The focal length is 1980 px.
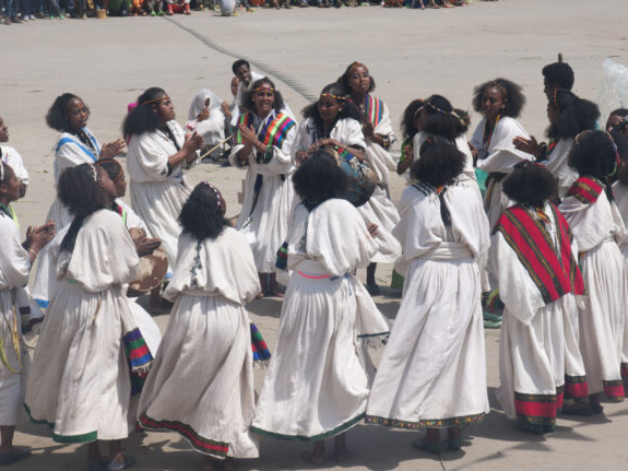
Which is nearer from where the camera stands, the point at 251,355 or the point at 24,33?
the point at 251,355

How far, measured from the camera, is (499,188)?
15.9m

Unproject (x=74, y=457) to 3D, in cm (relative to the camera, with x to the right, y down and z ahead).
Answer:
(-138, 128, 1147)

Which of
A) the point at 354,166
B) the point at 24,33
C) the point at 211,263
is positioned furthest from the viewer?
the point at 24,33

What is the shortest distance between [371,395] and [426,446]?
1.77 feet

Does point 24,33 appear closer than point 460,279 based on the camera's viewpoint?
No

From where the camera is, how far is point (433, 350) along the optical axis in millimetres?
11040

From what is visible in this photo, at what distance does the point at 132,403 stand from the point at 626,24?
4355 centimetres

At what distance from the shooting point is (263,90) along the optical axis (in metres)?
16.8

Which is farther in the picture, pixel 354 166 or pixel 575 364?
pixel 354 166

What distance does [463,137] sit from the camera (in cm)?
1548

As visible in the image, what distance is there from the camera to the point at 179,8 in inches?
2414

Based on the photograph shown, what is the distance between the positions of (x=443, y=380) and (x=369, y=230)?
1.06 metres

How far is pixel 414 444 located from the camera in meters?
11.5

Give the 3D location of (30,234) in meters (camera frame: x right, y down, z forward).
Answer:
(-1.64, -0.01, 11.49)

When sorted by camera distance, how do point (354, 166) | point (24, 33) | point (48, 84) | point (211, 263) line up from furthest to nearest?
point (24, 33), point (48, 84), point (354, 166), point (211, 263)

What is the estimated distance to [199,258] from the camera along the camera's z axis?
34.9 feet

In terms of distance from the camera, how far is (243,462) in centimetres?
1123

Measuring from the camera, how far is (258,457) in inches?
435

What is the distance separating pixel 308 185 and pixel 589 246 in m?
2.29

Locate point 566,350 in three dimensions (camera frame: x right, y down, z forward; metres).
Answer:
(1.52, 0.69, 11.96)

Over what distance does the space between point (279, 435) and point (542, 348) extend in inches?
69.8

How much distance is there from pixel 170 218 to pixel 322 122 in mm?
1531
